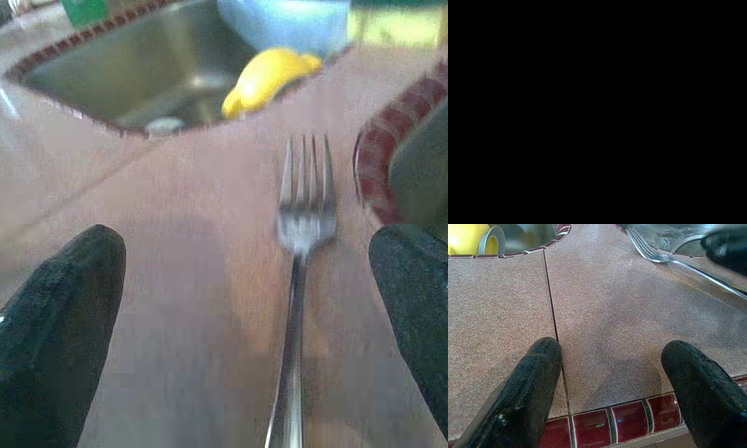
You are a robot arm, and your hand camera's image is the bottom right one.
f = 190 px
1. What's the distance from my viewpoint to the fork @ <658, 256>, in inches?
7.9 in
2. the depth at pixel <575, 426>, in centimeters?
8.5 cm
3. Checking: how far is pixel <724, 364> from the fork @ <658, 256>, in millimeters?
131 mm
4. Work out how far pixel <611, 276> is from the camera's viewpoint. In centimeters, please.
16.6 cm
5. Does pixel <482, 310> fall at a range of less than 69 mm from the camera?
no
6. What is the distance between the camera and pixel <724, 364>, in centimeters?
11.9 cm
